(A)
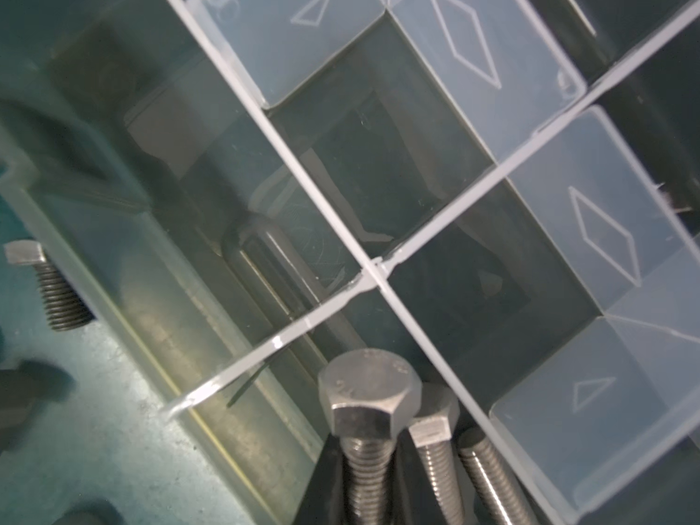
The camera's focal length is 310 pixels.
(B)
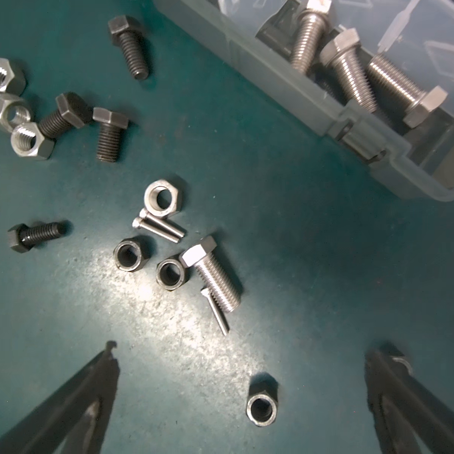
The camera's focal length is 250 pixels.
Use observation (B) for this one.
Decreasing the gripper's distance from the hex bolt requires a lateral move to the right.
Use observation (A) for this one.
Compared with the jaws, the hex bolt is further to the left in the image.
